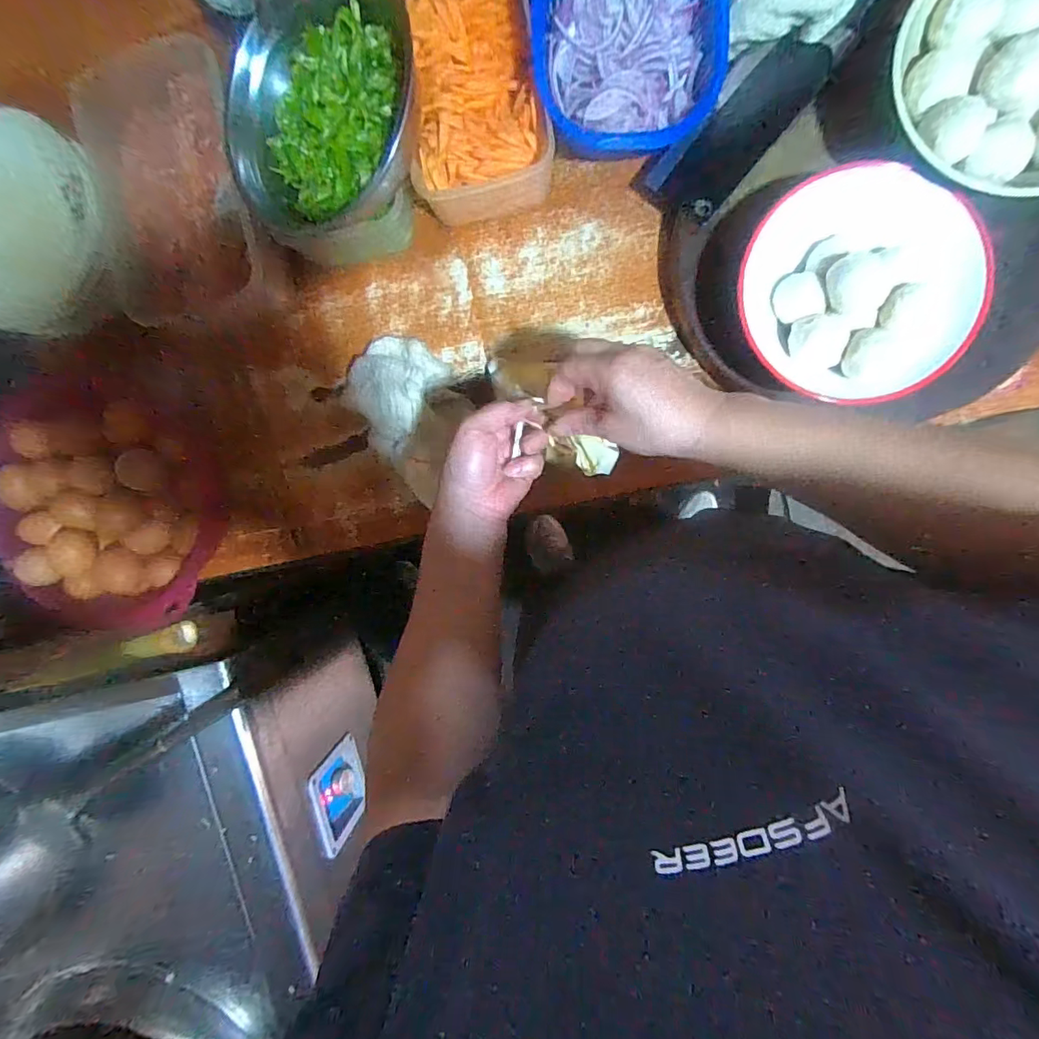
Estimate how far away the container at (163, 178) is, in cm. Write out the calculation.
Edge pixels: (143, 42), (202, 318)
Actual span ≈ 31.0 cm
Span in the image = √((202 - 143)² + (318 - 42)²) = 282 px
Focal length ≈ 490 px
Depth = focal length × actual span / span in the image = 490 × 31.0 / 282 = 53.9 cm
